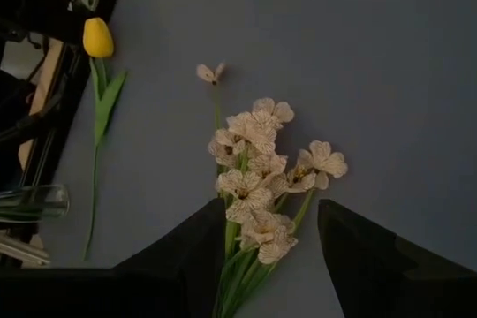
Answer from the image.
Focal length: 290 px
The loose white blossom at pixel [209, 73] lies roughly 0.169 m from the fingertips.
The separation between the fingertips and the white-blossom sprig at pixel [261, 186] measures 0.079 m.
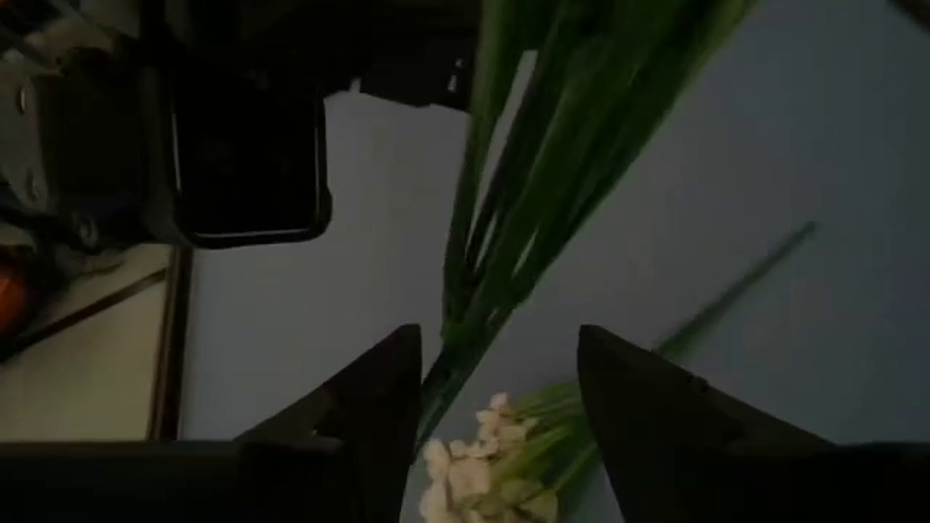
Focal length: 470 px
The white blossoms at pixel [472, 474] lies roughly 0.220 m from the fingertips.
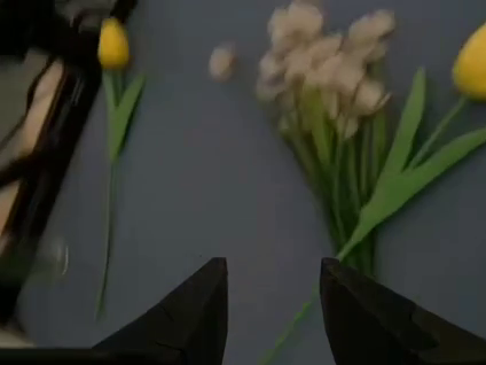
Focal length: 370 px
The white sprig at pixel [321, 69] lies roughly 0.172 m from the fingertips.
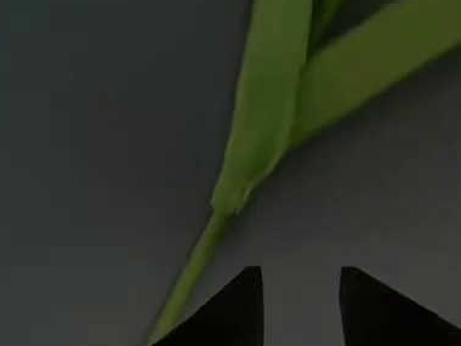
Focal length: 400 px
The bare green stem at pixel [193, 264] lies roughly 0.039 m from the fingertips.
